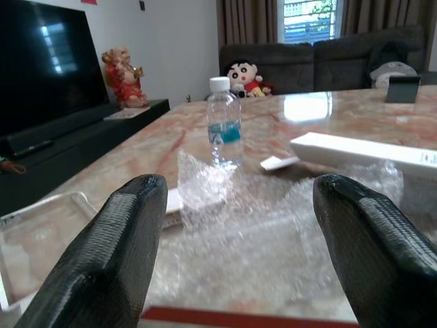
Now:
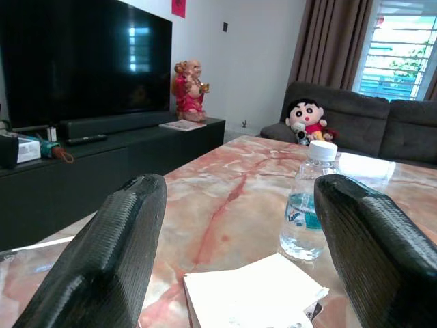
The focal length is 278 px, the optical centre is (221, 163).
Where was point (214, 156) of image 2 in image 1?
[156, 125]
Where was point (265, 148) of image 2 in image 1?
[202, 108]
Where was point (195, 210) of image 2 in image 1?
[144, 163]
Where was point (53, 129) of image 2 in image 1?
out of view
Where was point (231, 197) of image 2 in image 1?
[174, 147]
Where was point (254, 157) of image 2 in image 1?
[192, 117]
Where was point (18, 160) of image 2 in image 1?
out of view
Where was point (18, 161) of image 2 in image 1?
out of view
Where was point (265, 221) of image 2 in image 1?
[202, 155]
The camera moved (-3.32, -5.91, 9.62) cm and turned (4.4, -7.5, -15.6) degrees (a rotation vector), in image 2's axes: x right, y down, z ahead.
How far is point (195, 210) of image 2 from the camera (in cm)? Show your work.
Match in image 1: (144, 163)
Lens distortion: small
Without the rotation = (144, 163) rotated by (-4.4, 7.5, 15.6) degrees = (181, 169)
Shift in y = 169 - 210 = -41 px
Pixels from centre = 169 - 163 = 6 px
Depth = (focal length · move down - pixels from centre · move ahead) / shift = (278 · (-5.91) - 6 · 9.62) / (-41) = (-1642.98 - 57.72) / (-41) = -1700.7 / (-41) = 41.5 cm
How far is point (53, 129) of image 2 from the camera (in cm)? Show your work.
Match in image 1: out of view, so can't triangulate
Depth ≈ 114.0 cm
